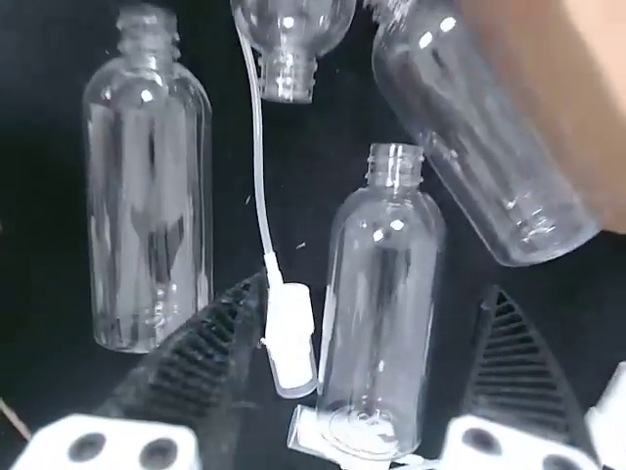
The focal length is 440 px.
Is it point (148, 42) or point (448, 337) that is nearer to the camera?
point (148, 42)

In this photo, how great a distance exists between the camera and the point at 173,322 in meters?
0.16

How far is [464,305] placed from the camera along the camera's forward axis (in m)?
0.19

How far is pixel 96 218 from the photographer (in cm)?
15.8

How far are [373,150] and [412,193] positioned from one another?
0.071 feet

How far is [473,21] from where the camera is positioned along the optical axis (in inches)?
5.95

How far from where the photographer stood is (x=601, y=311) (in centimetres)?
19.2

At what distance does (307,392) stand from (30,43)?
179 millimetres

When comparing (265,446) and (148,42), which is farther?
(265,446)

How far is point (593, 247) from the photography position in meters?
0.19

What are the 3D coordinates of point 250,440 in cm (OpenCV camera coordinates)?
(-2.5, 9.3, 19.7)

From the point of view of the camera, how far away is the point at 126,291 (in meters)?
0.16

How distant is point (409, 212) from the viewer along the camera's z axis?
161 millimetres

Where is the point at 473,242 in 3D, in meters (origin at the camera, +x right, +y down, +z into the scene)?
(0.070, 0.005, 0.186)

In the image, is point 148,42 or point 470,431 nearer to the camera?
point 470,431

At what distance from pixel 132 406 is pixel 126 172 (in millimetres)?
91

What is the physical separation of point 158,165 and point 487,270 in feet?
0.45

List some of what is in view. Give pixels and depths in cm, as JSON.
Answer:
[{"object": "bottle", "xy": [147, 215], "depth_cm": 15.6}]
